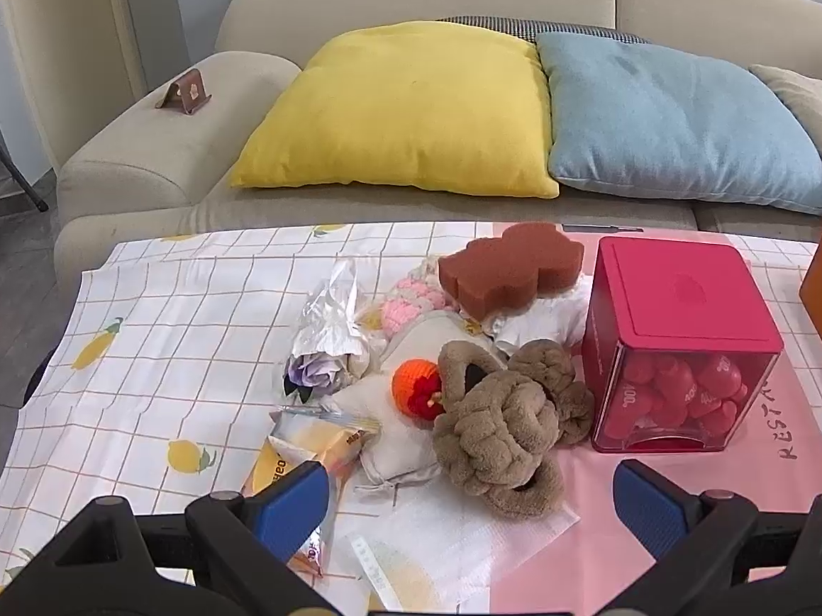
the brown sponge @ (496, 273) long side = 12.6 centimetres
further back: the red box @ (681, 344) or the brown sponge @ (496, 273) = the brown sponge
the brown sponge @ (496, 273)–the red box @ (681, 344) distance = 17.0 centimetres
